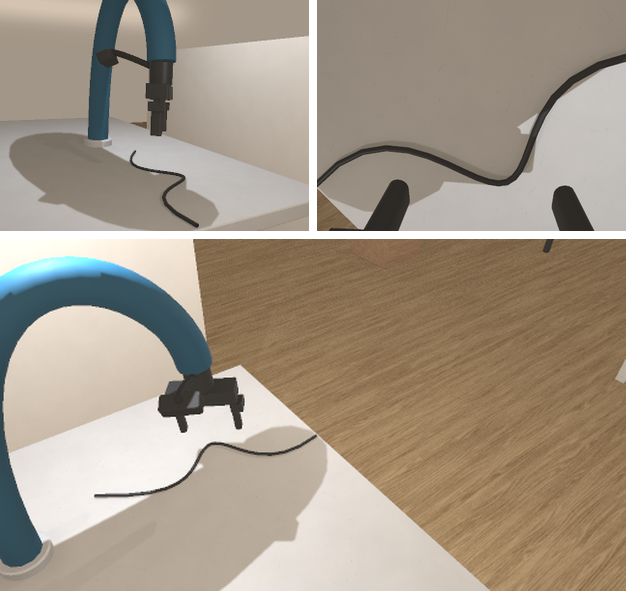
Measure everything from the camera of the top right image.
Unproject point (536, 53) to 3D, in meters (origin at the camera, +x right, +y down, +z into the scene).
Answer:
(0.058, -0.055, 0.238)

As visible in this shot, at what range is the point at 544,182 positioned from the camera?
0.284m

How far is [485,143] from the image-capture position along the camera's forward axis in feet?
0.907

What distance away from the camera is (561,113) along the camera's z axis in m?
0.254

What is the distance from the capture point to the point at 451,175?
29.7 cm

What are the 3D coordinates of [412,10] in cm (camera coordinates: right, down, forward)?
(-5.2, -9.4, 23.9)

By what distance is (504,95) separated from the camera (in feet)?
0.837

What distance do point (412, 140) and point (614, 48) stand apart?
21.3 cm

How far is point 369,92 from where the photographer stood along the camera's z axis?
27.4 centimetres

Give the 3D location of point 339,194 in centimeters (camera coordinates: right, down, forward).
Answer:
(-16.7, 10.1, 33.0)

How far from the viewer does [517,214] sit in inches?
11.97

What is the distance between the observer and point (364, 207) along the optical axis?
332mm

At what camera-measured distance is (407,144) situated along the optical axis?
29.0 centimetres

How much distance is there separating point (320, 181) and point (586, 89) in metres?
0.315
